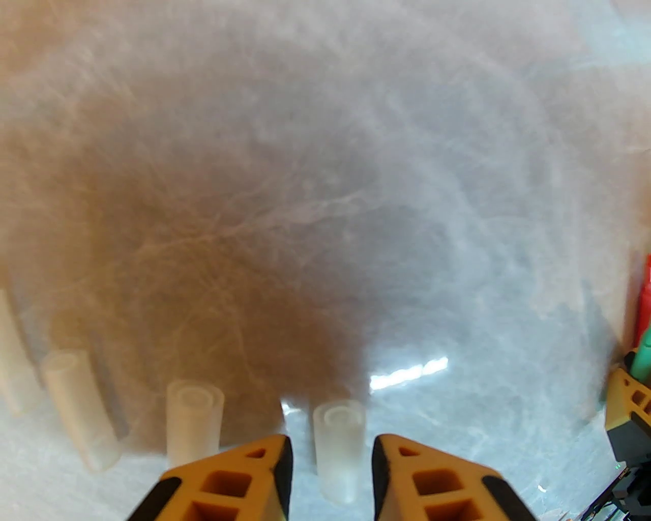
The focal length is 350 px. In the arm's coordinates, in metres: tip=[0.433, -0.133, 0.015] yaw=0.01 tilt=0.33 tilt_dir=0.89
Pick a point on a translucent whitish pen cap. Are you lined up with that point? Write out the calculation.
Translucent whitish pen cap: at (66, 370)
Going straight down, the gripper lands at: (302, 422)
Error right in the picture ≈ -0.067 m
Error up in the picture ≈ 0.024 m
Picture right, in the arm's axes = (cos(yaw), sin(yaw)) = (cos(0.01), sin(0.01)) = (1.000, 0.010)
Picture up, in the arm's axes = (-sin(yaw), cos(yaw)) = (-0.010, 1.000)
Move = error right * picture right + error up * picture up = -0.067 * (1.000, 0.010) + 0.024 * (-0.010, 1.000) = (-0.067, 0.023) m
Target = tip + move = (0.433, -0.133) + (-0.067, 0.023) = (0.366, -0.110) m
Distance to move = sqrt((-0.067)^2 + 0.023^2) = 0.071 m
Lined up (within 0.02 m)? 0.071 >= 0.02, so no
